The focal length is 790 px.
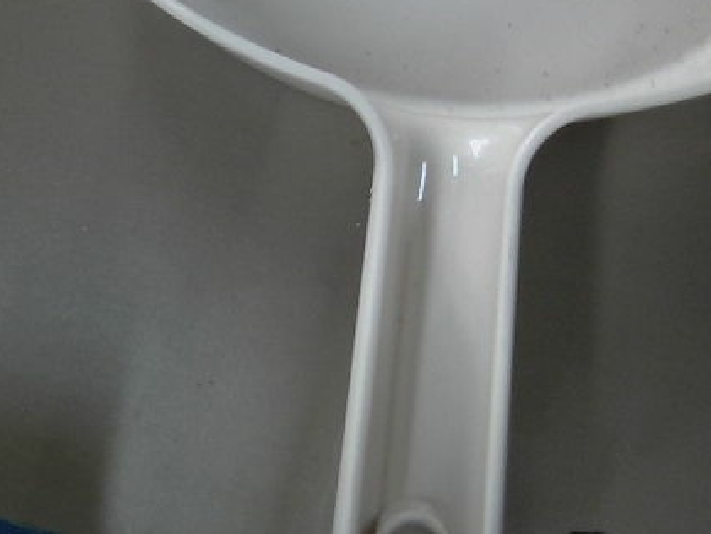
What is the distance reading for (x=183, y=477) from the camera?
0.722 feet

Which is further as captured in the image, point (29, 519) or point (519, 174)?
point (29, 519)

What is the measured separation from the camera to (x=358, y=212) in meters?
0.220

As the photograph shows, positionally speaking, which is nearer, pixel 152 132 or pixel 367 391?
pixel 367 391

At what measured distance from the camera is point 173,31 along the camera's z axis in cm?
22.2

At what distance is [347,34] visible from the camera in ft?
0.724

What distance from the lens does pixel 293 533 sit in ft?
0.719

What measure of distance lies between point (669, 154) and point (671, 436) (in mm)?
78

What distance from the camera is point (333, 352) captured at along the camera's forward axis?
0.220 meters

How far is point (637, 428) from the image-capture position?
218 mm

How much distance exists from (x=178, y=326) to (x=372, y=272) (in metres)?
0.088

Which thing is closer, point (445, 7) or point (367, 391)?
point (367, 391)

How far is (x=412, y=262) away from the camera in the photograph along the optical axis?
0.511 ft

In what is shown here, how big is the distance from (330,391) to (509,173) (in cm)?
9.0

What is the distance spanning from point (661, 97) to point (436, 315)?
0.246 ft

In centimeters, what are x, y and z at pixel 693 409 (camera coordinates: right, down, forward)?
(9.4, 4.0, 21.8)

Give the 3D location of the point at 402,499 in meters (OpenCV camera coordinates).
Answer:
(0.009, 0.044, 0.149)

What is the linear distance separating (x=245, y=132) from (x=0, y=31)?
75 millimetres

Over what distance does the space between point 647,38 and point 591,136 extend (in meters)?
0.031

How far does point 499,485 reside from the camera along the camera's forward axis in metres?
0.149

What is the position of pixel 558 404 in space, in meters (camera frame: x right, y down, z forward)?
(0.056, 0.038, 0.218)
